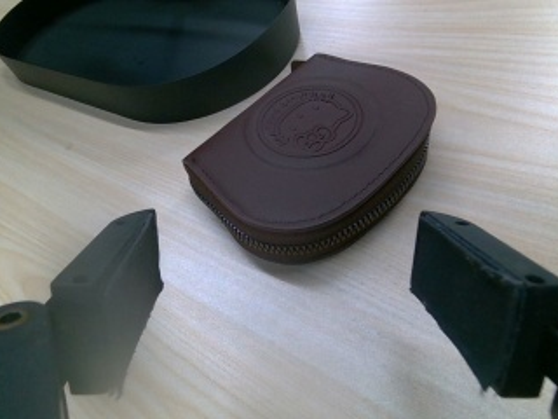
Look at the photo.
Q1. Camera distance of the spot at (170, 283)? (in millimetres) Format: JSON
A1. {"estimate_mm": 170}

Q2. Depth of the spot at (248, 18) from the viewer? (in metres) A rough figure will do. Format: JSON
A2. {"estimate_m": 0.29}

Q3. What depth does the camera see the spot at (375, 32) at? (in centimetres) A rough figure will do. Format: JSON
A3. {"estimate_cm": 25}

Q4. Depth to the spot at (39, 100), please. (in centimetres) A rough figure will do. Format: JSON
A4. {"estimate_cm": 29}

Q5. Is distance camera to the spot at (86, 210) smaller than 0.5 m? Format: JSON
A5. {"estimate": true}

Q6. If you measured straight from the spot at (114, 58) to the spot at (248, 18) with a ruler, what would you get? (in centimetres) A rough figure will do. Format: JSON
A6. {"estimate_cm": 11}

